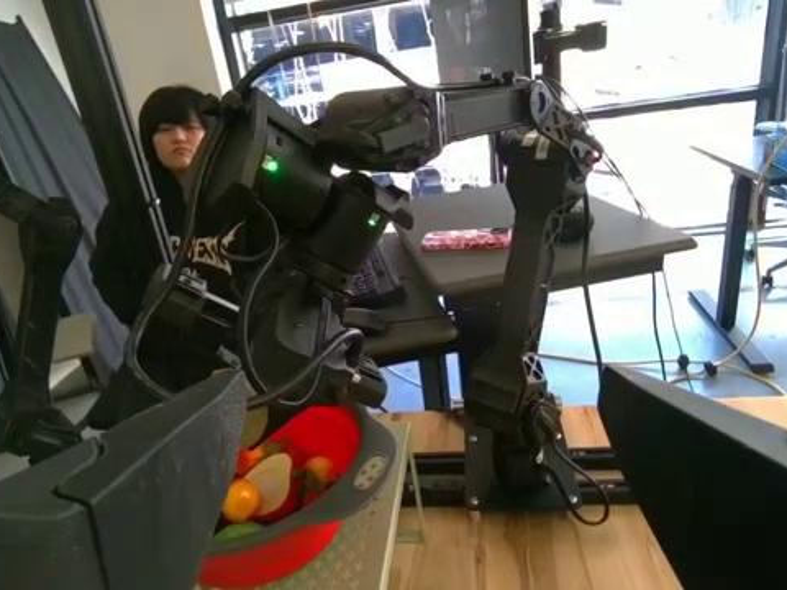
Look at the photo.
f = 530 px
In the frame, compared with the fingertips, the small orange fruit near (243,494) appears lower.
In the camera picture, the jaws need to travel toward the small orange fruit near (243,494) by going down.
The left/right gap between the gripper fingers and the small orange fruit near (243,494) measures 4.6 inches to the left.
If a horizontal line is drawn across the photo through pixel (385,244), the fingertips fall below it.
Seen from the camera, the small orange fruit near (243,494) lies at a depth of 16.0 inches.
